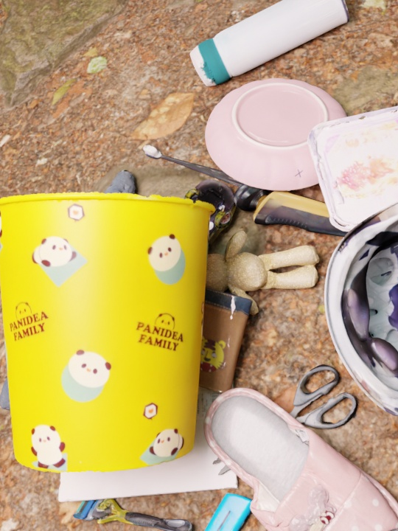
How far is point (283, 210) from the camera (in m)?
0.809
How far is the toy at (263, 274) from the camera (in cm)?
82.5
